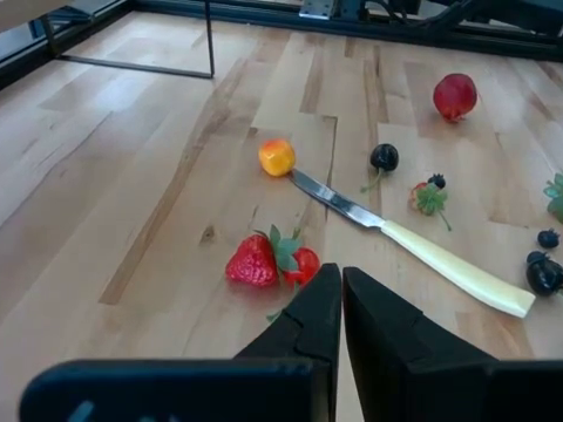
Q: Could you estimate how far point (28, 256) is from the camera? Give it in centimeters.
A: 25.8
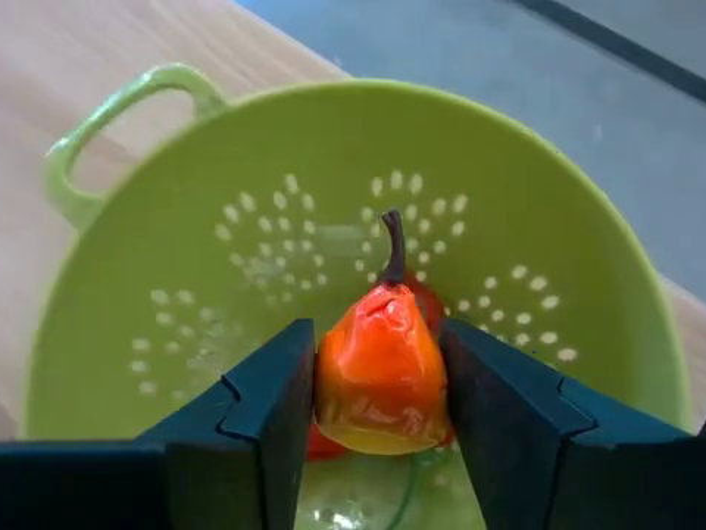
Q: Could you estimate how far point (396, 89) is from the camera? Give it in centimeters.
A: 12.8
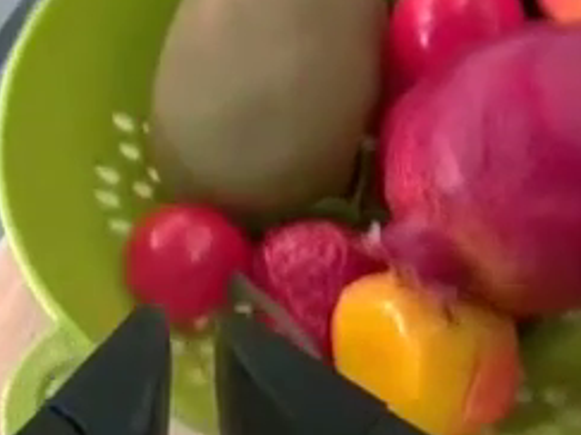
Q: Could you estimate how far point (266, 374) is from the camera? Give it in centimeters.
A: 8.5
